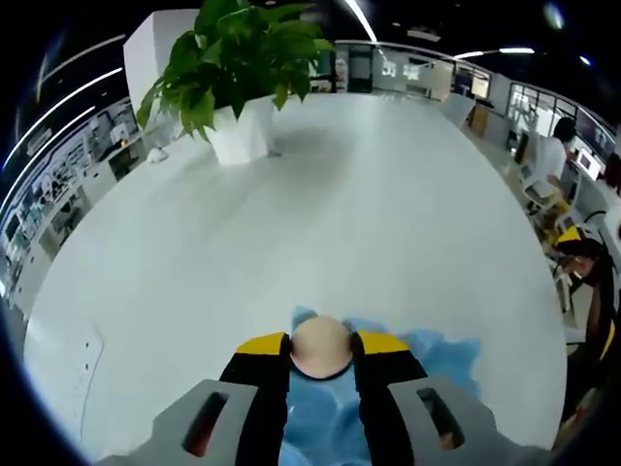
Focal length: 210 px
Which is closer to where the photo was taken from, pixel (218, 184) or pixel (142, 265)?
pixel (142, 265)
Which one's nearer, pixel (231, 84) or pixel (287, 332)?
pixel (287, 332)
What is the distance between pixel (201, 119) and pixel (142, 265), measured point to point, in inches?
9.0
